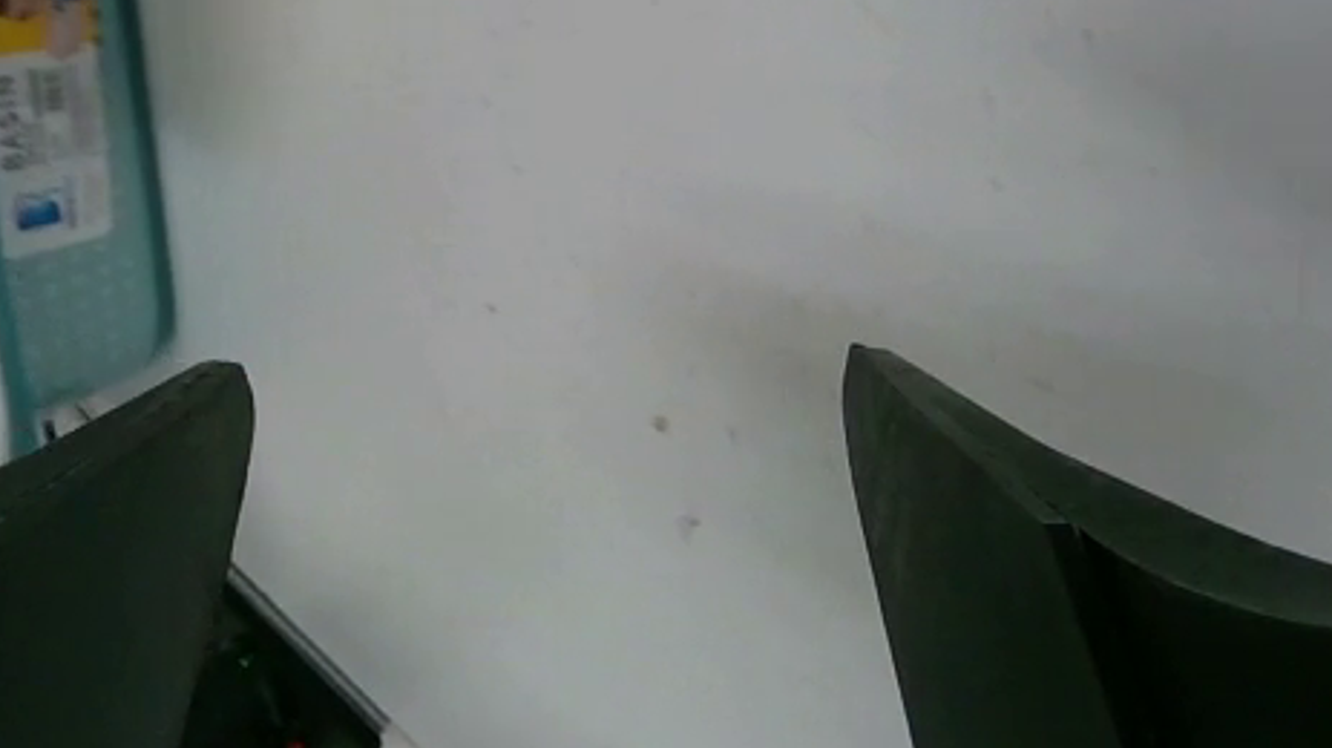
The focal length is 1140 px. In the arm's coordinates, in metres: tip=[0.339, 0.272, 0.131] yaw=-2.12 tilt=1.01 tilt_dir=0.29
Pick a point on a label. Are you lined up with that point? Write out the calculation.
Label: at (35, 30)
Where the gripper would land, going straight down: (952, 244)
Error right in the picture ≈ -0.367 m
Error up in the picture ≈ 0.019 m
Picture right, in the arm's axes = (cos(yaw), sin(yaw)) = (cos(-2.12), sin(-2.12)) = (-0.522, -0.853)
Picture up, in the arm's axes = (-sin(yaw), cos(yaw)) = (0.853, -0.522)
Move = error right * picture right + error up * picture up = -0.367 * (-0.522, -0.853) + 0.019 * (0.853, -0.522) = (0.208, 0.303) m
Goal = tip + move = (0.339, 0.272) + (0.208, 0.303) = (0.547, 0.575) m
Length of the move = sqrt(0.208^2 + 0.303^2) = 0.368 m
Lined up (within 0.02 m)? 0.368 >= 0.02, so no
